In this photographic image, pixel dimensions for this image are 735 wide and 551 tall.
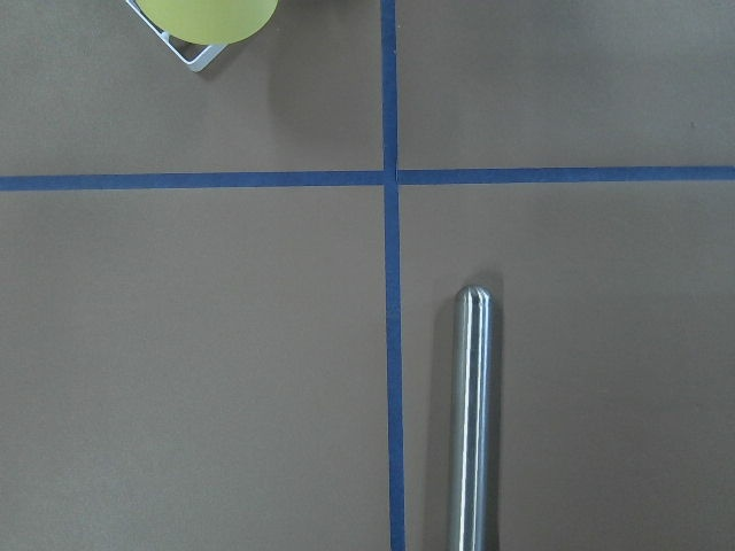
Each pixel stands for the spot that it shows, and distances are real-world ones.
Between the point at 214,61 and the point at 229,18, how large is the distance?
10.2 cm

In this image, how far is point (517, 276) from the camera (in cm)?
35.7

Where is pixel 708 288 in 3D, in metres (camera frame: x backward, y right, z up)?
(-0.359, 0.229, -0.007)

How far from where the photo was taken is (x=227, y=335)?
1.164ft

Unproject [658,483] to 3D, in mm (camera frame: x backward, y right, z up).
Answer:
(-359, 196, -139)

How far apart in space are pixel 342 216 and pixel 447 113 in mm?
98

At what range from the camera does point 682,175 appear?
359 millimetres

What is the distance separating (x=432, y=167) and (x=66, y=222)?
0.805ft

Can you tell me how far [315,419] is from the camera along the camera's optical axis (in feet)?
1.168

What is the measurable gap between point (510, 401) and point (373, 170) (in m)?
0.179

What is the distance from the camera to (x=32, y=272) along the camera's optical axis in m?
0.353

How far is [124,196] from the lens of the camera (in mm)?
353

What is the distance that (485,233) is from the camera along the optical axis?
0.357 metres

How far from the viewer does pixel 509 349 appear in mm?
357

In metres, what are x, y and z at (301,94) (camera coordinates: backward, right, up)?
(-0.354, -0.044, 0.122)

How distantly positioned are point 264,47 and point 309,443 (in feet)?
0.869

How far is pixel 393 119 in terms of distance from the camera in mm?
355

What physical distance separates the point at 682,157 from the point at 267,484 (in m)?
0.354
